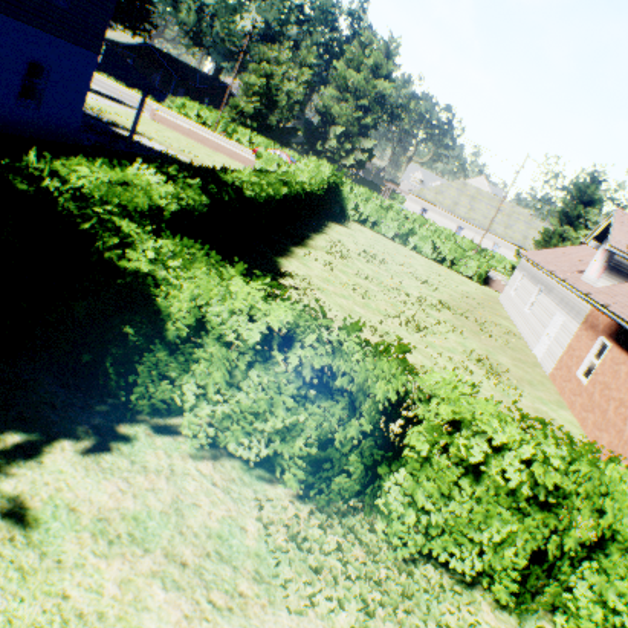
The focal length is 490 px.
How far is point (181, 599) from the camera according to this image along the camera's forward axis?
4750 millimetres

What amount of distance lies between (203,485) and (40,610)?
214 centimetres

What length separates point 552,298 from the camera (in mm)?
22303

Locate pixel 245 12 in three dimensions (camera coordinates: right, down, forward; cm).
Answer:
(-1084, -4909, 7926)

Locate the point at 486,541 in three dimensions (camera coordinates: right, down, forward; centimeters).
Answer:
(208, 271, 576)

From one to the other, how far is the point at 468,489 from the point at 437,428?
86 centimetres

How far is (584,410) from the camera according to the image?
580 inches

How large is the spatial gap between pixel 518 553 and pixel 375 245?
1016 inches

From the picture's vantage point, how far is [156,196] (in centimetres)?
924

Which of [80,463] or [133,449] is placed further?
[133,449]

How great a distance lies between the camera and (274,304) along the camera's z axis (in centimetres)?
608

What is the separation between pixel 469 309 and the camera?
24.6 meters

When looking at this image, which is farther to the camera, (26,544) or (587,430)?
(587,430)

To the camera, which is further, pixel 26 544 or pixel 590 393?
pixel 590 393

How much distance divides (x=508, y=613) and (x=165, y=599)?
431 cm

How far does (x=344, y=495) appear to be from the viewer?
643 centimetres

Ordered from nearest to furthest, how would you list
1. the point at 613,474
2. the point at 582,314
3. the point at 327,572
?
1. the point at 327,572
2. the point at 613,474
3. the point at 582,314

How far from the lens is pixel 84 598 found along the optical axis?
4.45 meters

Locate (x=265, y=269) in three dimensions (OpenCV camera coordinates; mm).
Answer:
(-1461, -1429, 15509)

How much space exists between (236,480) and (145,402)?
1534 millimetres

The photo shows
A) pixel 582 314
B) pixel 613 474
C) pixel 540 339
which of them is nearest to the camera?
pixel 613 474

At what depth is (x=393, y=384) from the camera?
588 cm

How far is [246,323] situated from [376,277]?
1639 cm
